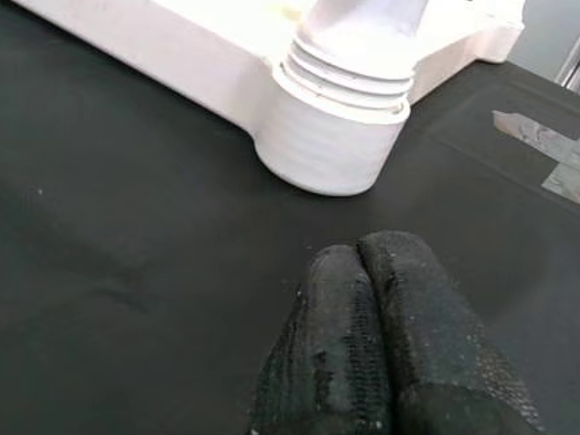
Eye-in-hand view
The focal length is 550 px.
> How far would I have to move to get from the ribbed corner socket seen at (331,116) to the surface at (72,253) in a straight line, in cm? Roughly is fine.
The distance is about 11 cm.
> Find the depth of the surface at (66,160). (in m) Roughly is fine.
I'd estimate 0.22 m.
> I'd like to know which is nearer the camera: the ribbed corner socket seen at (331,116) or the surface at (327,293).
The surface at (327,293) is the nearer one.
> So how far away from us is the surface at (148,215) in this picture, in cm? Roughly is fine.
I'd estimate 21 cm.
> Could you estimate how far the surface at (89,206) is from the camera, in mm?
Close to 202 mm.
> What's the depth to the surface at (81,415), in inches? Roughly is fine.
5 in from the camera.
